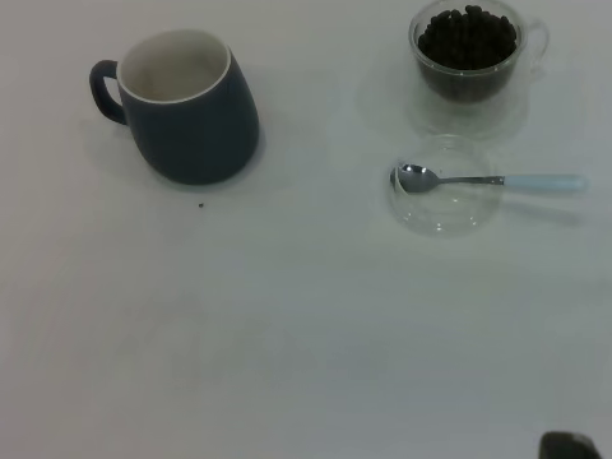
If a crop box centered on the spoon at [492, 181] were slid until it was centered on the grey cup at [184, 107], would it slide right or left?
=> left
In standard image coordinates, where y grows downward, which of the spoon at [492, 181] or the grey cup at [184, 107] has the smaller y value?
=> the grey cup
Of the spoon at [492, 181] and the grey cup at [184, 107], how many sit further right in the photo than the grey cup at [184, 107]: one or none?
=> one
